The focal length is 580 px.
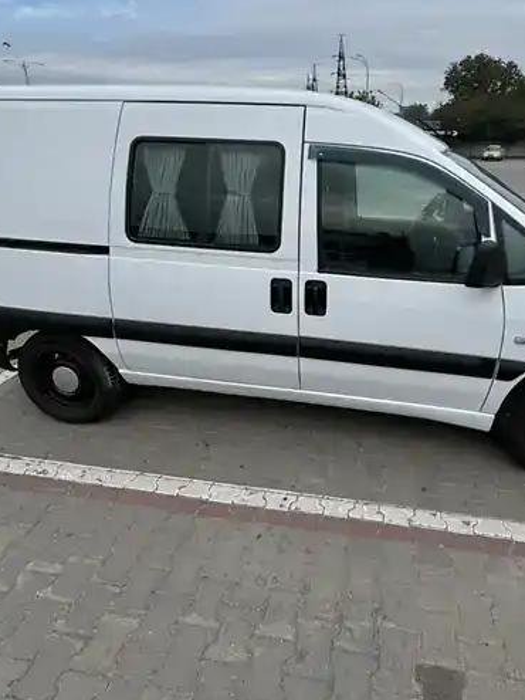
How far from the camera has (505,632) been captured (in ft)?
7.16

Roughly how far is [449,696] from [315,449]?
1.61 metres

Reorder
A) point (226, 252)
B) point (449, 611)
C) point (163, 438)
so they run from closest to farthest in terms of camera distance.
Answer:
point (449, 611), point (226, 252), point (163, 438)

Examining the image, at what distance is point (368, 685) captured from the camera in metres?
2.04

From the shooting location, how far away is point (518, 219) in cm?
268

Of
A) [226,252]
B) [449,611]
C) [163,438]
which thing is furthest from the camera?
[163,438]

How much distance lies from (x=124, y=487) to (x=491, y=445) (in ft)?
6.88

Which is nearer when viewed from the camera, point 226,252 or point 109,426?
point 226,252

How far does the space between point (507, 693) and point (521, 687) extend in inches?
2.4

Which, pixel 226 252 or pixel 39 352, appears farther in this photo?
pixel 39 352

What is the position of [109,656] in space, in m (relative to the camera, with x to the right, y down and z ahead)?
(-0.54, 1.09, 2.22)

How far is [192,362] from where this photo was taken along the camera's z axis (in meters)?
3.37

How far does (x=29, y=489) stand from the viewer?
3.22 m

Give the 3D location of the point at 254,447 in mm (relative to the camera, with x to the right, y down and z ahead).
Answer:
(-37, 571, 3490)

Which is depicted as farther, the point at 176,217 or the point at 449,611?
the point at 176,217

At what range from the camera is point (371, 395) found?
3111mm

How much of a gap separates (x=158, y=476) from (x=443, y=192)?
211cm

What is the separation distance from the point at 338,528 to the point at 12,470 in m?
1.84

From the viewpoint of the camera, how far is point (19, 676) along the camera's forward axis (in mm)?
2172

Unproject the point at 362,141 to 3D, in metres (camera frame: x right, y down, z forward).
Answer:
(0.49, -1.03, 2.76)

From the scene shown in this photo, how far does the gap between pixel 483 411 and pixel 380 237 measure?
3.48ft

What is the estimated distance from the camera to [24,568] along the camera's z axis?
2673 millimetres

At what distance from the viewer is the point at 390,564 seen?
2544 mm
